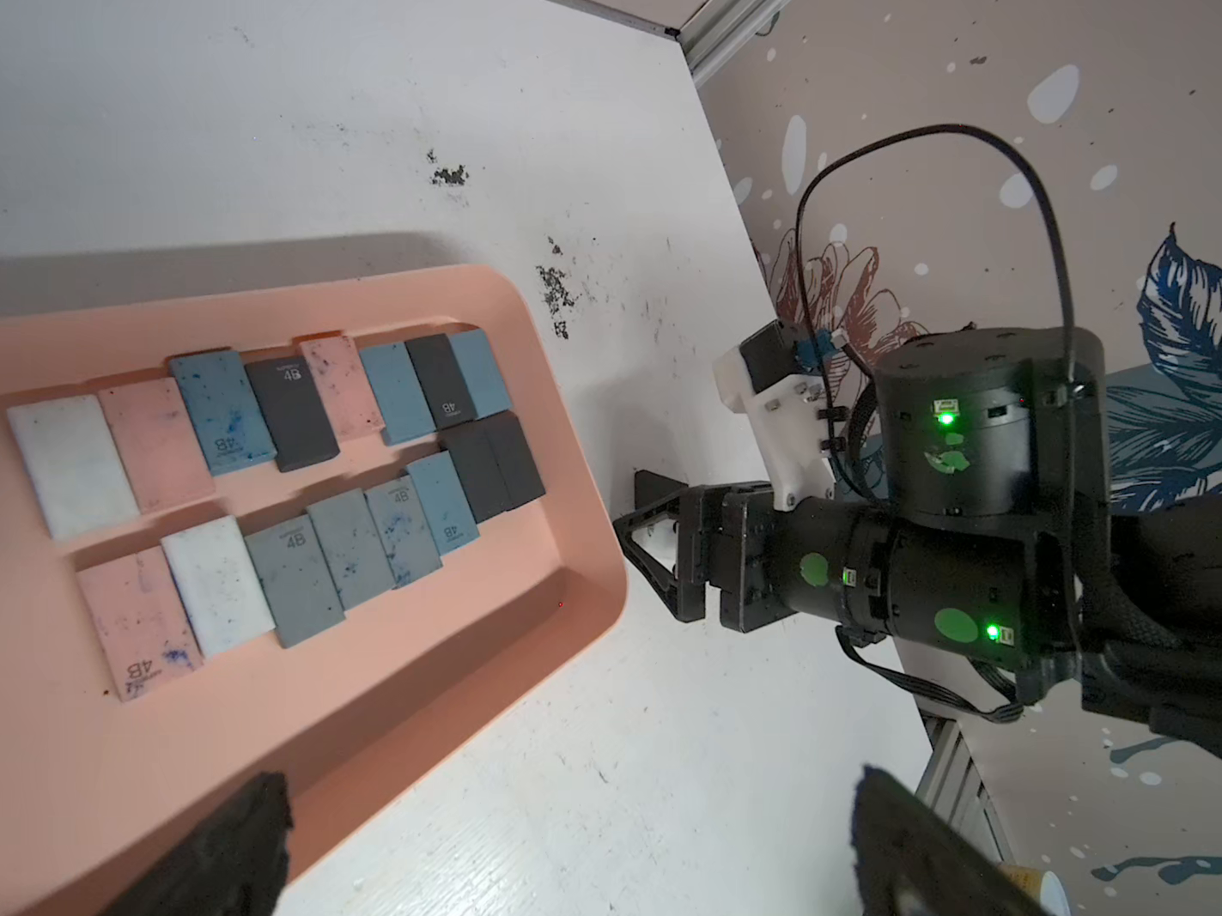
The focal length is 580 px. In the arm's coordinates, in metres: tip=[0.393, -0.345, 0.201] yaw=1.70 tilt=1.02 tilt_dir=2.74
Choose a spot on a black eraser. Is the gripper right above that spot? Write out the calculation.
Black eraser: pixel (429, 349)
Spot straight below the gripper: (272, 742)
Gap right in the image ≈ 0.043 m
Gap up in the image ≈ 0.172 m
Image right, in the arm's axes = (cos(yaw), sin(yaw)) = (cos(1.70), sin(1.70)) = (-0.129, 0.992)
Image up, in the arm's axes = (-sin(yaw), cos(yaw)) = (-0.992, -0.129)
Move = gap right × image right + gap up × image up = 0.043 × (-0.129, 0.992) + 0.172 × (-0.992, -0.129) = (-0.176, 0.020) m
Target = tip + move = (0.393, -0.345) + (-0.176, 0.020) = (0.217, -0.325) m
Length of the move = √((-0.176)² + 0.020²) = 0.177 m
Lined up (within 0.02 m)? 0.177 ≥ 0.02, so no
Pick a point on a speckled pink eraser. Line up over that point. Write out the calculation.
Speckled pink eraser: pixel (332, 354)
Spot straight below the gripper: (272, 742)
Gap right in the image ≈ -0.003 m
Gap up in the image ≈ 0.154 m
Image right, in the arm's axes = (cos(yaw), sin(yaw)) = (cos(1.70), sin(1.70)) = (-0.129, 0.992)
Image up, in the arm's axes = (-sin(yaw), cos(yaw)) = (-0.992, -0.129)
Move = gap right × image right + gap up × image up = -0.003 × (-0.129, 0.992) + 0.154 × (-0.992, -0.129) = (-0.152, -0.023) m
Target = tip + move = (0.393, -0.345) + (-0.152, -0.023) = (0.241, -0.368) m
Length of the move = √((-0.152)² + (-0.023)²) = 0.154 m
Lined up already (within 0.02 m)? 0.154 ≥ 0.02, so no
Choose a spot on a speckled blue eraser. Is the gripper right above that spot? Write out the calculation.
Speckled blue eraser: pixel (218, 397)
Spot straight below the gripper: (272, 742)
Gap right in the image ≈ -0.043 m
Gap up in the image ≈ 0.121 m
Image right, in the arm's axes = (cos(yaw), sin(yaw)) = (cos(1.70), sin(1.70)) = (-0.129, 0.992)
Image up, in the arm's axes = (-sin(yaw), cos(yaw)) = (-0.992, -0.129)
Move = gap right × image right + gap up × image up = -0.043 × (-0.129, 0.992) + 0.121 × (-0.992, -0.129) = (-0.114, -0.058) m
Target = tip + move = (0.393, -0.345) + (-0.114, -0.058) = (0.279, -0.403) m
Length of the move = √((-0.114)² + (-0.058)²) = 0.128 m
Lined up (within 0.02 m)? 0.128 ≥ 0.02, so no
